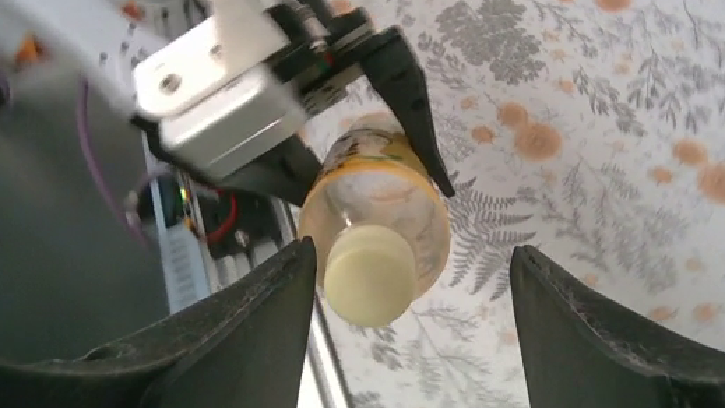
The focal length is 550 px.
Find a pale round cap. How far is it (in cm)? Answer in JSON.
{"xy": [370, 261], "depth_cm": 17.7}
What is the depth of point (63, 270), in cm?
55.6
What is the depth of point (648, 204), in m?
0.499
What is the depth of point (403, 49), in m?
0.224
